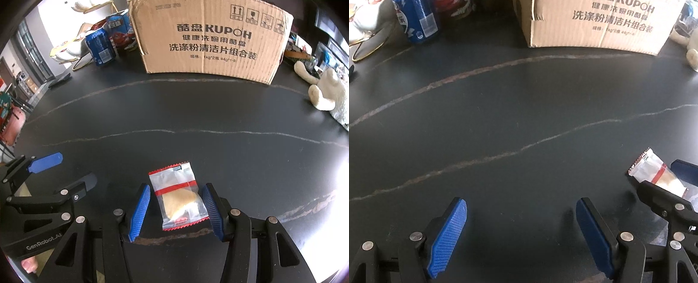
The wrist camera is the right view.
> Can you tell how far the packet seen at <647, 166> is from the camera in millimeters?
140
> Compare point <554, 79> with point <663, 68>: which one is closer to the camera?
point <554, 79>
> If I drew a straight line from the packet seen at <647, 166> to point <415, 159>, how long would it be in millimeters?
215
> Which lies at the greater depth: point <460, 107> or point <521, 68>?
point <521, 68>
